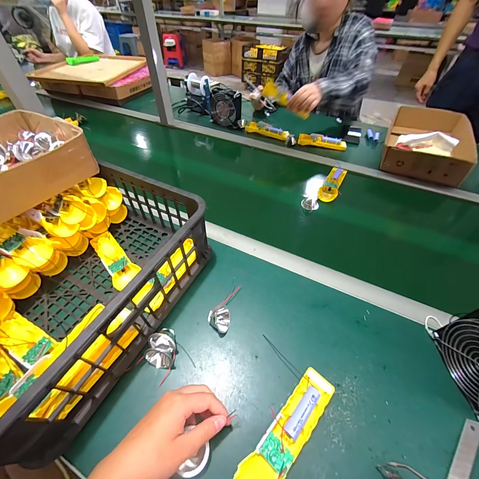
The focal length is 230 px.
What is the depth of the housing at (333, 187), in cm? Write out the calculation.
Endpoints: (338, 167), (324, 202)
Physical size: about 10.9 cm
Size in the image = sqrt((338 - 324)^2 + (202 - 167)^2) = 38 px
Depth = focal length * physical size / size in the image = 230 * 10.9 / 38 = 66.0 cm
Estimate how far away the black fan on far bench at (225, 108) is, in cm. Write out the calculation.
Endpoints: (228, 88), (228, 127)
Physical size: about 15.1 cm
Size in the image = 127 - 88 = 39 px
Depth = focal length * physical size / size in the image = 230 * 15.1 / 39 = 89.1 cm
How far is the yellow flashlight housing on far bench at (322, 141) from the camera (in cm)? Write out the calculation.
Endpoints: (297, 138), (346, 144)
Physical size: about 17.6 cm
Size in the image = sqrt((346 - 297)^2 + (144 - 138)^2) = 49 px
Depth = focal length * physical size / size in the image = 230 * 17.6 / 49 = 82.6 cm
